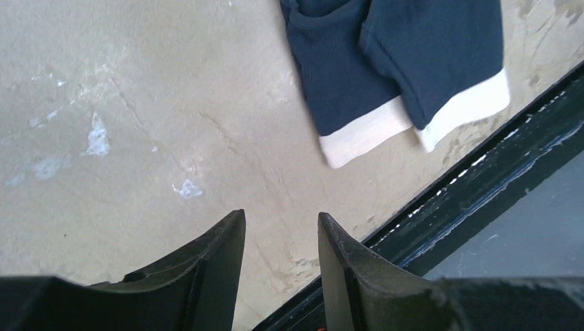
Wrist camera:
Q: I'd like to know which is nearer the camera: the surface at (x=245, y=166) or the surface at (x=494, y=116).
A: the surface at (x=494, y=116)
B: the surface at (x=245, y=166)
A: B: the surface at (x=245, y=166)
Q: I want the one farther from the camera, the surface at (x=324, y=117) or the surface at (x=456, y=177).
A: the surface at (x=456, y=177)
B: the surface at (x=324, y=117)
A: A: the surface at (x=456, y=177)
Q: Estimate, in the real 3D scene, the distance from the surface at (x=337, y=87) to the surface at (x=122, y=295).
A: 6 cm
B: 11 cm
C: 3 cm
D: 21 cm
A: D: 21 cm
Q: Tell me which of the surface at (x=122, y=295) and the surface at (x=388, y=99) sits nearer to the lens.
A: the surface at (x=388, y=99)
B: the surface at (x=122, y=295)
A: B: the surface at (x=122, y=295)
Q: Distance between the surface at (x=324, y=117) and the surface at (x=456, y=177) please
A: 19 cm
B: 13 cm
A: A: 19 cm
Q: How far do you reckon the surface at (x=388, y=99) is from the surface at (x=494, y=116)?
A: 8 cm
B: 14 cm
C: 5 cm
D: 3 cm
A: B: 14 cm
Q: How far does the surface at (x=337, y=87) lie from the point of view of this shot?
A: 23 cm
B: 43 cm
C: 80 cm
A: A: 23 cm
